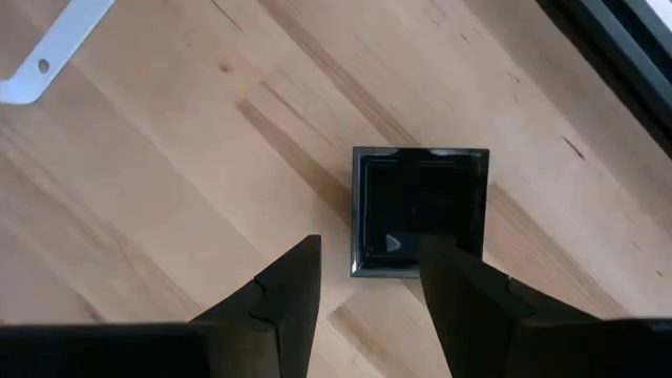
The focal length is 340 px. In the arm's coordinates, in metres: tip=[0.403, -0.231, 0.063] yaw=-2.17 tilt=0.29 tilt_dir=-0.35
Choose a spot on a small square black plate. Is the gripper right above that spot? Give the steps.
Small square black plate: at (418, 185)
Where the gripper would land: (373, 217)
Gap right in the image ≈ 0.021 m
Gap up in the image ≈ 0.015 m
Image right, in the arm's axes = (cos(yaw), sin(yaw)) = (cos(-2.17), sin(-2.17)) = (-0.564, -0.826)
Image up, in the arm's axes = (-sin(yaw), cos(yaw)) = (0.826, -0.564)
Move = gap right × image right + gap up × image up = 0.021 × (-0.564, -0.826) + 0.015 × (0.826, -0.564) = (0.001, -0.026) m
New position = tip + move = (0.403, -0.231) + (0.001, -0.026) = (0.404, -0.257) m
Length of the move = √(0.001² + (-0.026)²) = 0.026 m
Lined up (within 0.02 m)? 0.026 ≥ 0.02, so no
